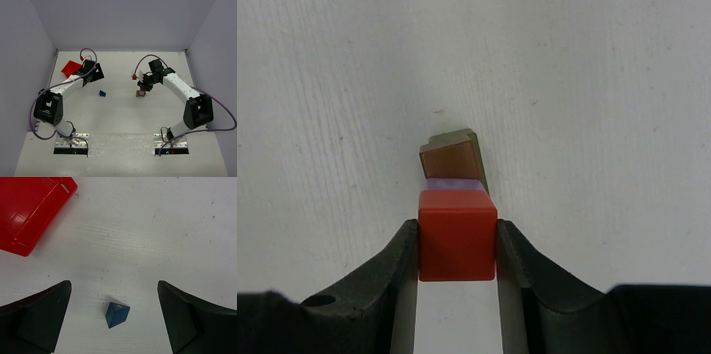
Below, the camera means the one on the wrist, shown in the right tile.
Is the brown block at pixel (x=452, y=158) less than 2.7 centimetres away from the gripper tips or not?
No.
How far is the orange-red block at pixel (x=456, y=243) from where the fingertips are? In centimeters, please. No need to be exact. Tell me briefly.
Looks like 1 centimetre.
